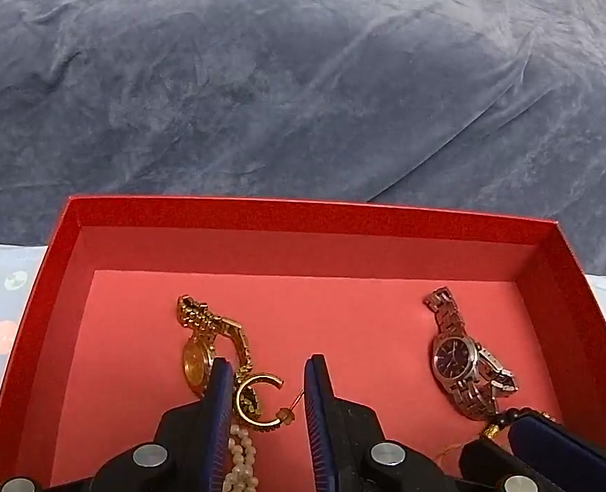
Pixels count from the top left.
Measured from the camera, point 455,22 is 0.579 meters away.
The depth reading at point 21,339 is 0.124 meters.
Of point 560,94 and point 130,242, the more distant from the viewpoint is point 560,94.
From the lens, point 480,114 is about 0.608 meters away.
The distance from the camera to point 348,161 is 0.621 meters.
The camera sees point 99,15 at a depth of 0.489 meters.
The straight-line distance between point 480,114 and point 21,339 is 0.650 meters.
